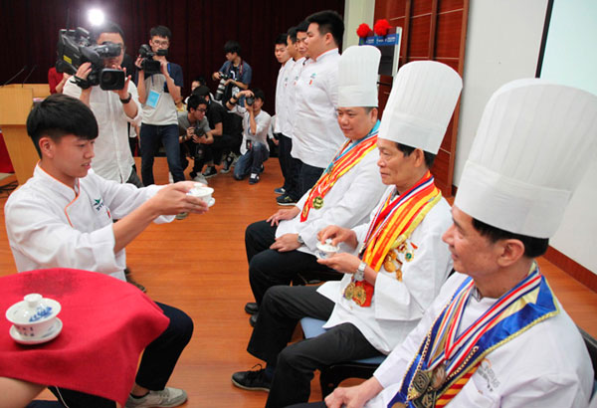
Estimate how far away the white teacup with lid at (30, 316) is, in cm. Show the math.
Edge pixels: (6, 319), (60, 319)
Actual size ≈ 13.0 cm
Size in the image = 60 − 6 = 54 px
Focal length ≈ 470 px
Depth = focal length × actual size / size in the image = 470 × 13.0 / 54 = 113.1 cm
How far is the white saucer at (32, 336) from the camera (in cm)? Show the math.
Edge pixels: (9, 335), (62, 326)
Actual size ≈ 13.1 cm
Size in the image = √((62 − 9)² + (335 − 326)²) = 54 px
Depth = focal length × actual size / size in the image = 470 × 13.1 / 54 = 114.0 cm
